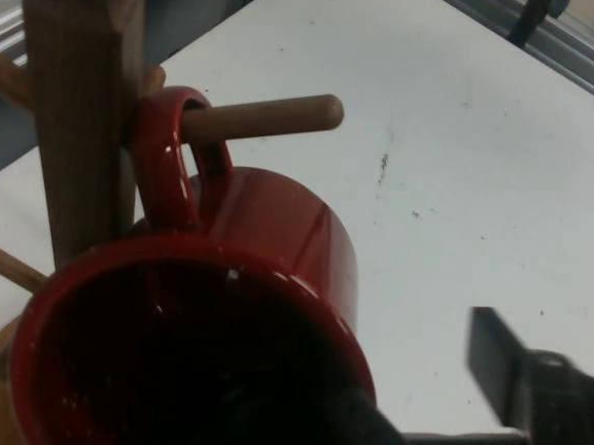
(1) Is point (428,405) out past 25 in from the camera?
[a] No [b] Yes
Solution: [a] No
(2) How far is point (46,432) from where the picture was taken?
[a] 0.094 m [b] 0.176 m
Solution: [b] 0.176 m
